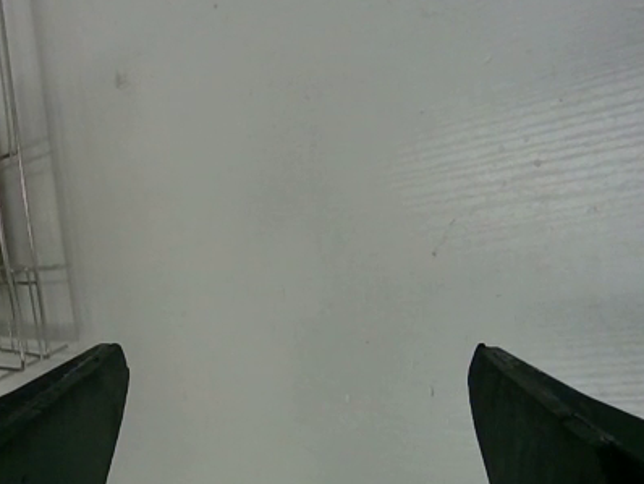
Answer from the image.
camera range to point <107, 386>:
5.2in
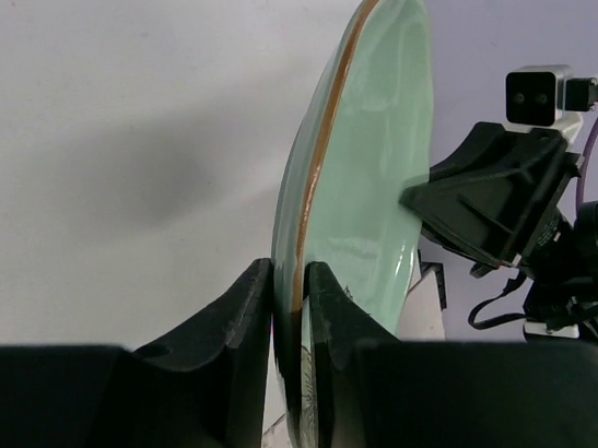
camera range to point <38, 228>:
12.2in
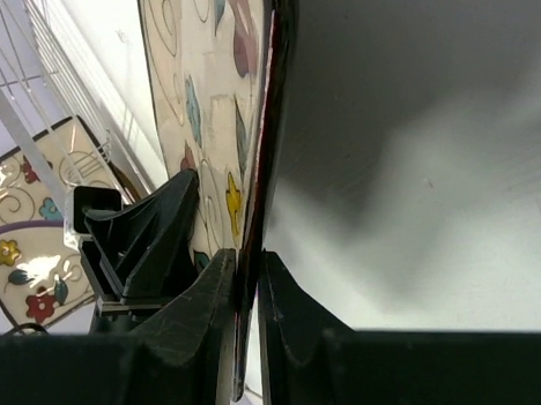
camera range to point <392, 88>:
6.4in
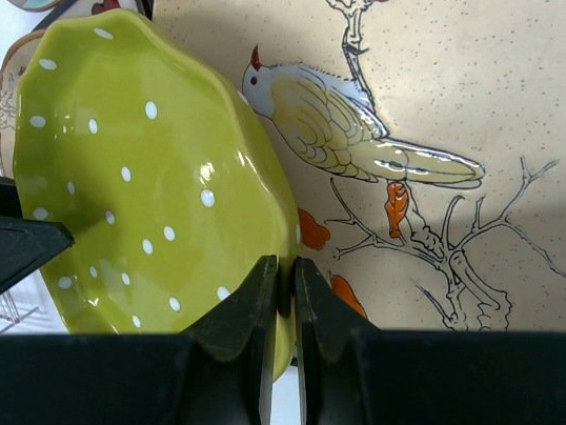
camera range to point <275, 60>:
6.5in
